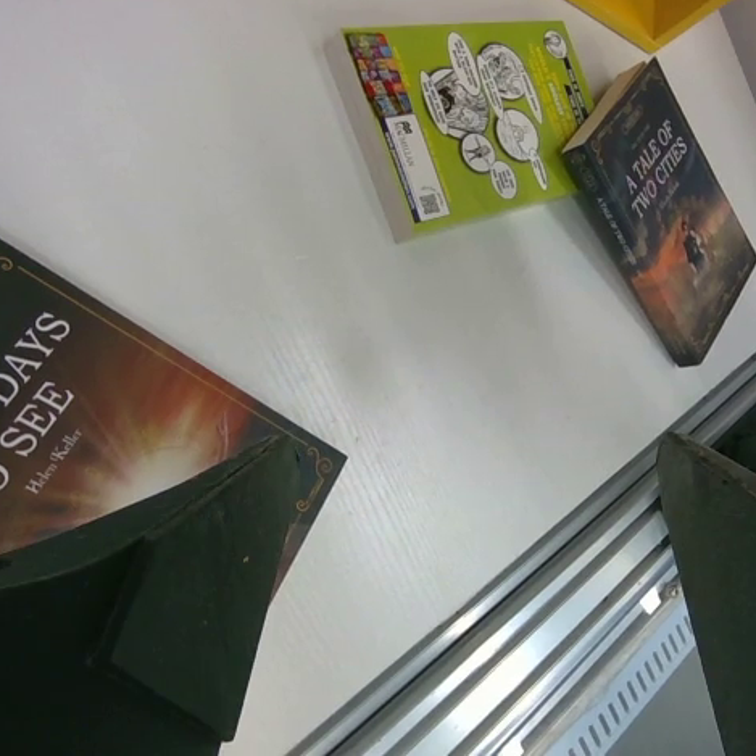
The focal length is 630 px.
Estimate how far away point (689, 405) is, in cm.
54.2
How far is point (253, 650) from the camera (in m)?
0.124
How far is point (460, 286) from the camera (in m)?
0.429
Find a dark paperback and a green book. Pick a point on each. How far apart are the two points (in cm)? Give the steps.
Dark paperback: at (658, 207), depth: about 49.3 cm
Green book: at (465, 112), depth: about 42.2 cm
Gap across the image: about 15.8 cm
Depth gap = 49.3 - 42.2 = 7.1 cm
Straight-line distance = sqrt(gap across the image^2 + depth gap^2) = sqrt(15.8^2 + 7.1^2) = 17.3 cm
